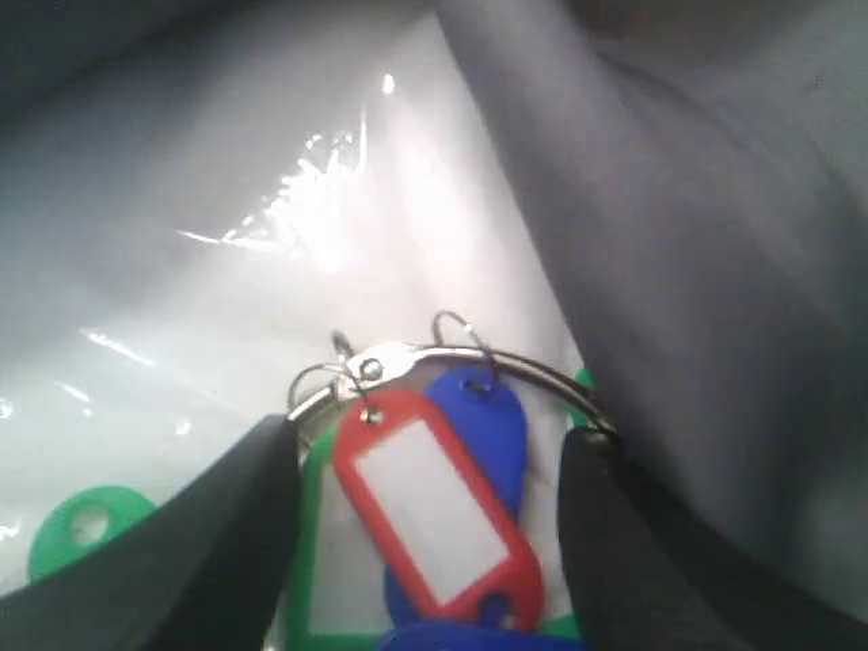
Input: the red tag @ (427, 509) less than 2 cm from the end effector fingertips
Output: Yes.
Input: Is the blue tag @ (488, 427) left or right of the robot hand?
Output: right
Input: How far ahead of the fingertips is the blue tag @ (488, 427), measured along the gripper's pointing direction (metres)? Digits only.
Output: 0.006
